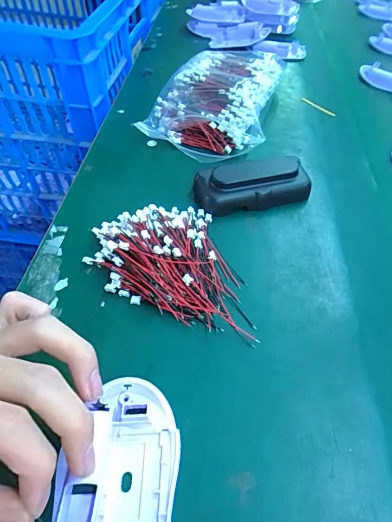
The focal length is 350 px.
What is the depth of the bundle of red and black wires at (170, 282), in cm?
27.5
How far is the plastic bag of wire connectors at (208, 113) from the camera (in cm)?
41.6
